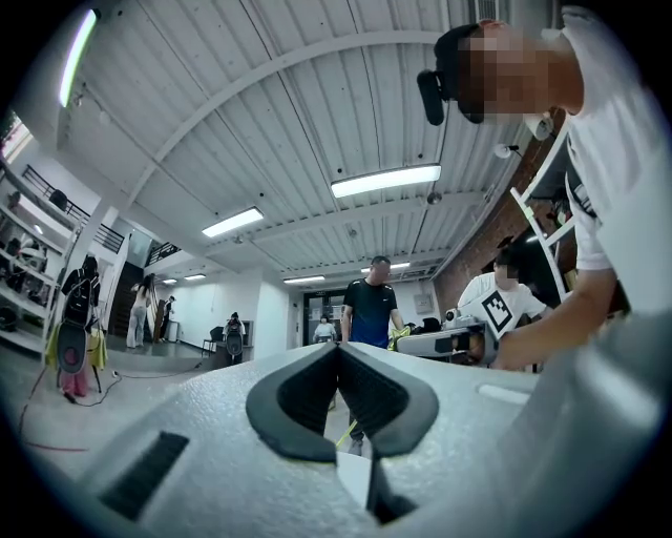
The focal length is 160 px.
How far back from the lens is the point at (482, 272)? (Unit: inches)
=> 77.4 in
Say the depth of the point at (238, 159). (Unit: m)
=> 1.565 m
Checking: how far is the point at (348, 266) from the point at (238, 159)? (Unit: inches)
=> 136.8 in
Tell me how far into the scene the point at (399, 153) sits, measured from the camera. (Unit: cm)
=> 163.3 cm
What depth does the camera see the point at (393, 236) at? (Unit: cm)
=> 336.1 cm
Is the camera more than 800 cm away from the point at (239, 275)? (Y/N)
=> N
